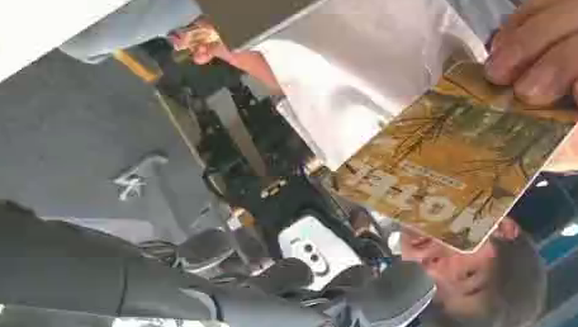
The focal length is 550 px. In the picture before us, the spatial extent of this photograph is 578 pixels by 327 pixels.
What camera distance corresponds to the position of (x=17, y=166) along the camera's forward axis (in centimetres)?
275.0

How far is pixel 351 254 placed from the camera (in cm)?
201.3

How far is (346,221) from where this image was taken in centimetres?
207.7

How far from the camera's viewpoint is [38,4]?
0.52 m

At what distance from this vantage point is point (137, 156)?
3496 mm

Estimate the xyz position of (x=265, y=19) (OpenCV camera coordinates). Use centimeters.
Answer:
(-1.2, -7.3, 27.3)

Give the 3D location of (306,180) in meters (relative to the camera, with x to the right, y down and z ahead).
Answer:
(0.068, 0.064, 2.141)

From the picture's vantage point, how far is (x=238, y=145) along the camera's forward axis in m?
2.24

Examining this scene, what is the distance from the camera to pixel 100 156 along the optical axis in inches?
125.69

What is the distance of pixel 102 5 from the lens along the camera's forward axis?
578 millimetres

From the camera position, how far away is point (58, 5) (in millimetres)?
541

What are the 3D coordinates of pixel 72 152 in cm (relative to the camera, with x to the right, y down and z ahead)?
(-115.7, -6.1, 295.8)
